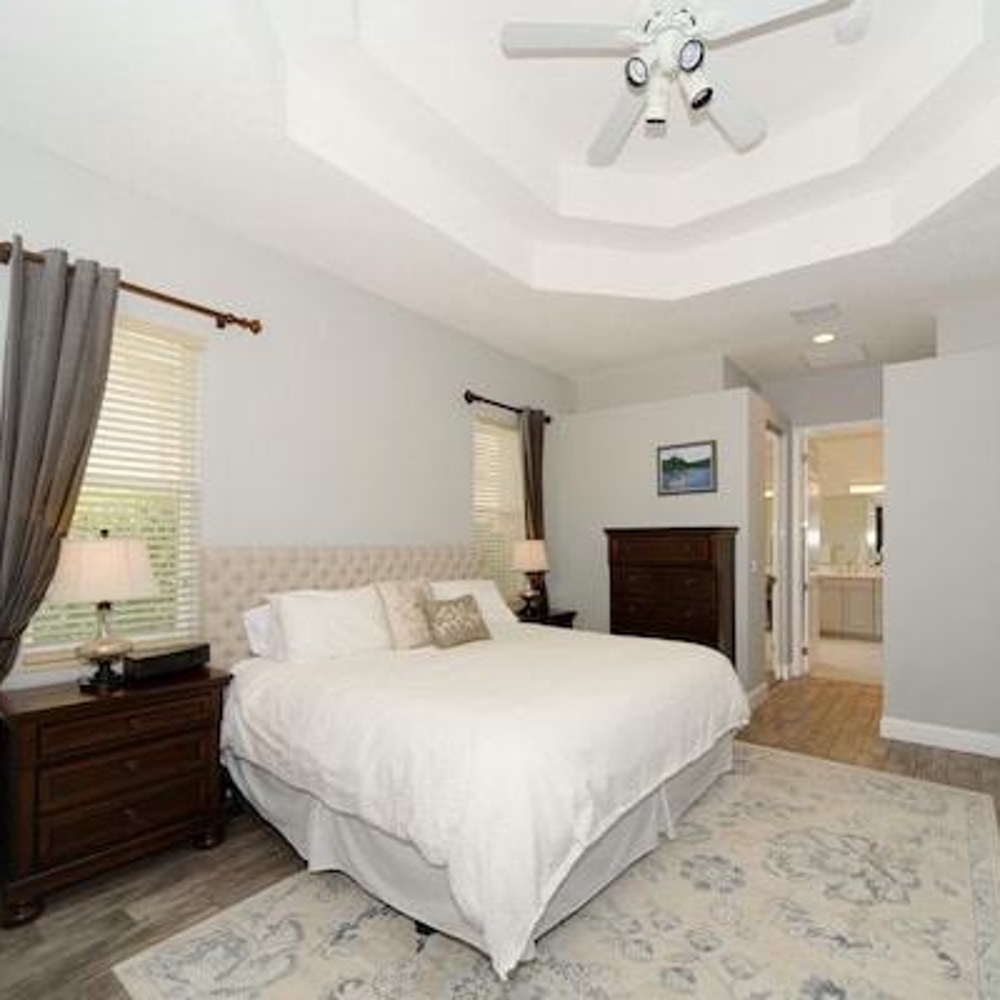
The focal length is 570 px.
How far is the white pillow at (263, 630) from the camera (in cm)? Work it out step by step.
Endpoints: (261, 603), (274, 658)
Physical size ~ 30.6 cm
Apparent size = sqrt((274 - 261)**2 + (658 - 603)**2) = 57 px
Distance = focal length * physical size / apparent size = 570 * 30.6 / 57 = 306.0 cm
